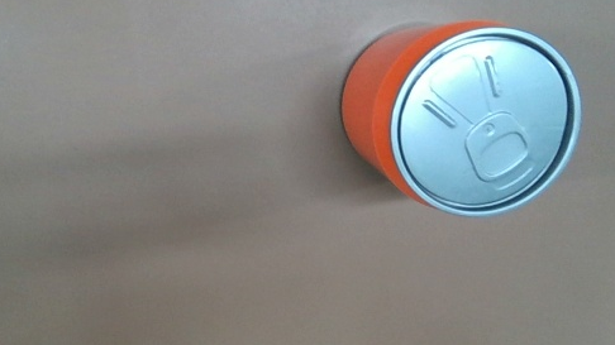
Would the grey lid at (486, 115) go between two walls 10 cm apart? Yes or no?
no
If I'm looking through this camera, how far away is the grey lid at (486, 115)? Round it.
0.42 m from the camera.
